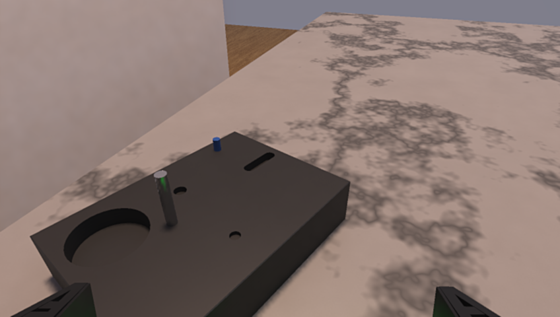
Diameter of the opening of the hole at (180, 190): 0.9 centimetres
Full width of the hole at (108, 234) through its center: 4.7 centimetres
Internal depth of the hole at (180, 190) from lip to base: 0.5 centimetres
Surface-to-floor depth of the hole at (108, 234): 1.3 centimetres
